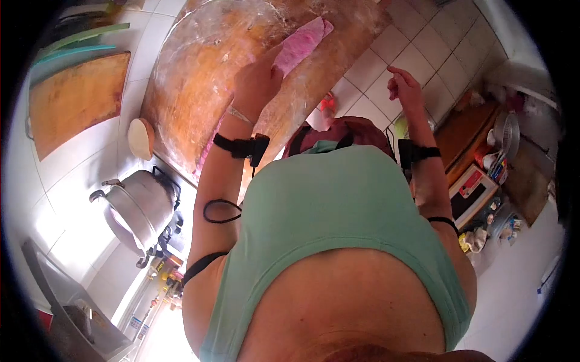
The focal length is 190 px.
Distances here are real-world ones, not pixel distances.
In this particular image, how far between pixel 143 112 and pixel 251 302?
31.34 inches

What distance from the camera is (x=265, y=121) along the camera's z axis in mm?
507

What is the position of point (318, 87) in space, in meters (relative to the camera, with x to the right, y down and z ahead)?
(0.079, -0.247, 0.432)

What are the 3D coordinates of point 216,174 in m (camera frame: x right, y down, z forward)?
(-0.136, -0.014, 0.335)

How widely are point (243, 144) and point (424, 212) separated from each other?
1.340 feet

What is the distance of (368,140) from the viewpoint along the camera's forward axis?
1.330 ft

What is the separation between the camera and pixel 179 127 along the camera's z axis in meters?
0.567

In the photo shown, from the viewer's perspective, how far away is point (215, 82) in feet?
1.532

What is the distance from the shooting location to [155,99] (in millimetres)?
515

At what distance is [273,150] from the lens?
557 mm

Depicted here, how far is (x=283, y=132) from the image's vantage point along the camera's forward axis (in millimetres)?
518

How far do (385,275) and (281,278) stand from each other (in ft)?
0.336

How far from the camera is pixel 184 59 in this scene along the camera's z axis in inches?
16.92

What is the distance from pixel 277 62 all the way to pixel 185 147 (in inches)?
17.75

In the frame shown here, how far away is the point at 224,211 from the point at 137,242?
1.526ft

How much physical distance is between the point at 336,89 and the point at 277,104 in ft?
3.002

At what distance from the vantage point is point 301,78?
42.6 centimetres

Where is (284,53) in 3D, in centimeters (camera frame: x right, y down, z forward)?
(-0.9, -30.8, 36.7)
